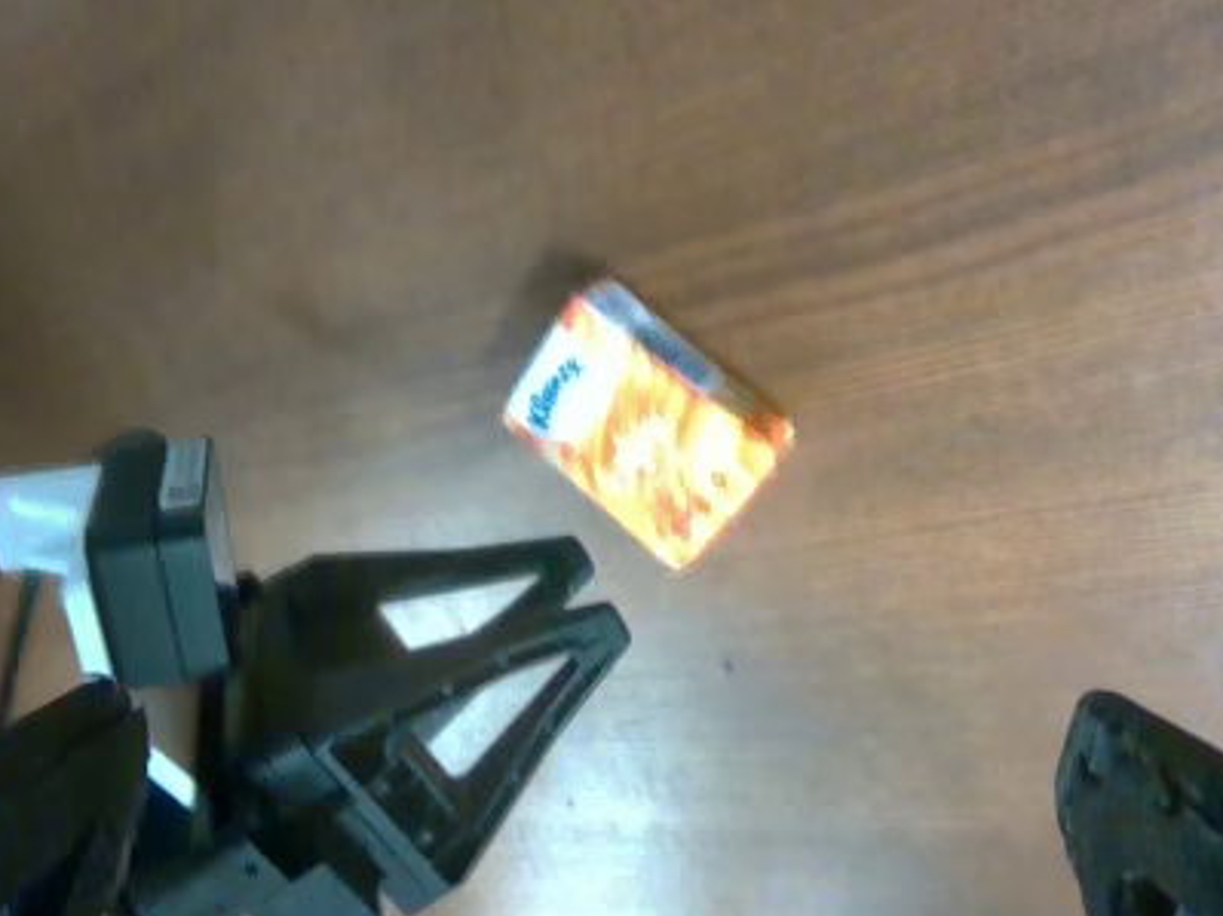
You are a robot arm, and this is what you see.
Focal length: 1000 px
estimated width of the orange box: 0.075 m
the orange box depth (from camera): 0.290 m
